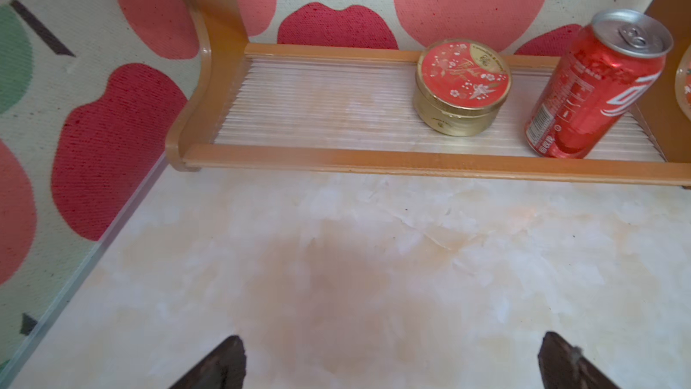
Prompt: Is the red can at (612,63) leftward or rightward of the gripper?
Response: Right

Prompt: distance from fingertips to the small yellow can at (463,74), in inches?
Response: 10.4 in

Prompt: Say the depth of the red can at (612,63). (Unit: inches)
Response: 8.0 in

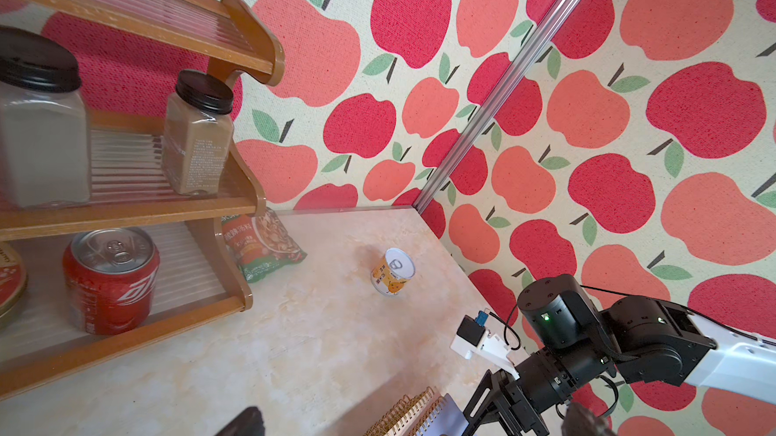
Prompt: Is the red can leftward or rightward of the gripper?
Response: Left

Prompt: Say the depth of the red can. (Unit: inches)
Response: 10.3 in

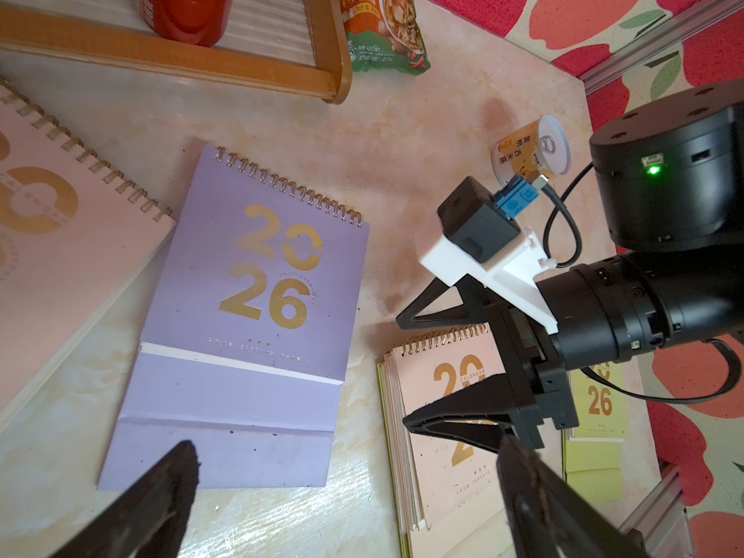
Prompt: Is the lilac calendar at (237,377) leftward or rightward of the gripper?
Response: Left

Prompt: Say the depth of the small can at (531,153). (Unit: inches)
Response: 15.2 in

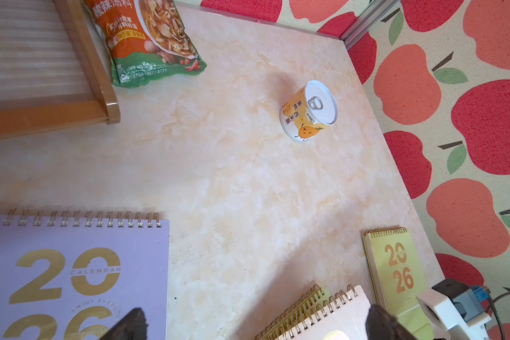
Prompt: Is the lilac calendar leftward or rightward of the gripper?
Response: Left

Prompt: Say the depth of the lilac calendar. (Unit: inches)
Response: 6.9 in

